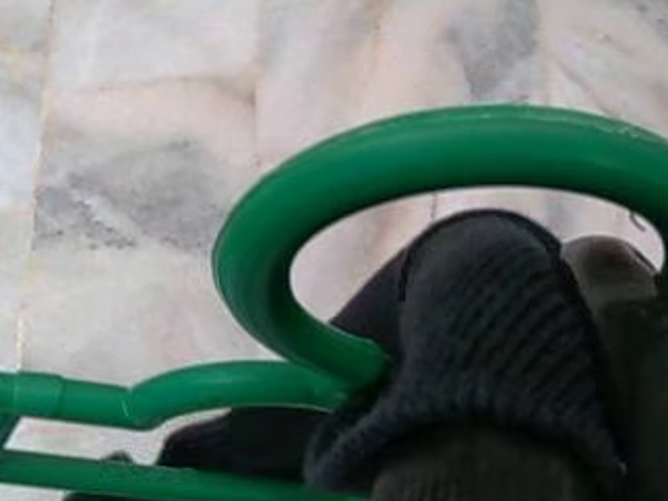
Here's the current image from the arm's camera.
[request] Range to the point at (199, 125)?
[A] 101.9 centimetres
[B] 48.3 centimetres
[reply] A
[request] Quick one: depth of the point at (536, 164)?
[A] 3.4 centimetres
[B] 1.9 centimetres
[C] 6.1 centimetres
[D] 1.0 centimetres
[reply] C
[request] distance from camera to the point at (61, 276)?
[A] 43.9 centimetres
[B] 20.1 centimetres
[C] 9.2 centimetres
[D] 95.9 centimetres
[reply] D
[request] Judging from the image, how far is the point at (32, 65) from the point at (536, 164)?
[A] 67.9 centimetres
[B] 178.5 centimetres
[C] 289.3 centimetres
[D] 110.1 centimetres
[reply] D
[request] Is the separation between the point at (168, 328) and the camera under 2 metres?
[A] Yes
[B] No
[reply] A
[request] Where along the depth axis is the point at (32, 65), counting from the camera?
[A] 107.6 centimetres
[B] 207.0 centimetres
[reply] A
